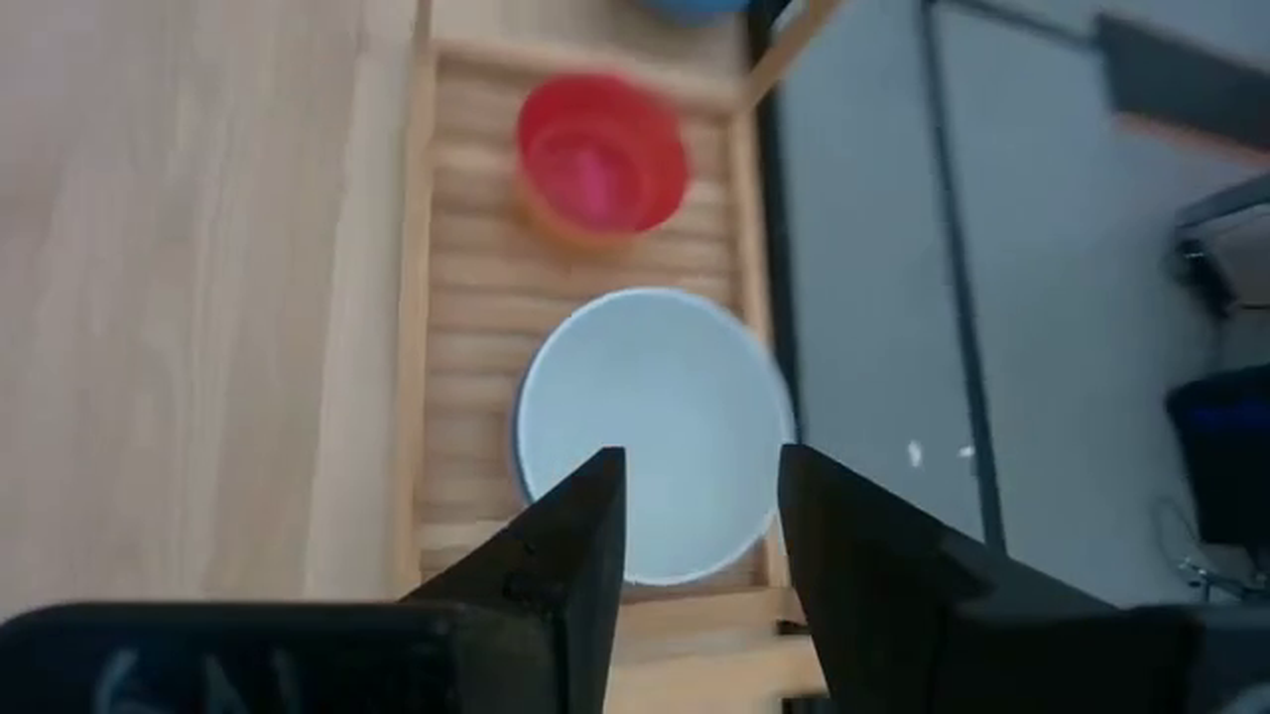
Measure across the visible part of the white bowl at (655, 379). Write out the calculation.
Actual size: about 14.8 cm
Opposite edges: (548, 338), (769, 522)
Size in pixels = sqrt((769 - 548)^2 + (522 - 338)^2) = 288 px
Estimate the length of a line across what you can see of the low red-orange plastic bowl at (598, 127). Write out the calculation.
Actual size: about 11.2 cm
Opposite edges: (518, 160), (685, 160)
Size in pixels = 685 - 518 = 167 px
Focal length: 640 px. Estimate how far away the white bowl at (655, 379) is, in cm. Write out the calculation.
Depth = focal length * actual size / size in pixels = 640 * 14.8 / 288 = 32.9 cm
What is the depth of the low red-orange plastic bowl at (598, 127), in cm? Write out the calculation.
Depth = focal length * actual size / size in pixels = 640 * 11.2 / 167 = 42.9 cm
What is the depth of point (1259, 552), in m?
1.811
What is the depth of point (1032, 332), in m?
1.807
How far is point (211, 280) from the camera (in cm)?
36.4
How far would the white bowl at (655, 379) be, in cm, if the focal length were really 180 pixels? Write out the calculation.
Depth = focal length * actual size / size in pixels = 180 * 14.8 / 288 = 9.2 cm
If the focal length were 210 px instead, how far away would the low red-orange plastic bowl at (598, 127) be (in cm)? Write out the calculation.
Depth = focal length * actual size / size in pixels = 210 * 11.2 / 167 = 14.1 cm
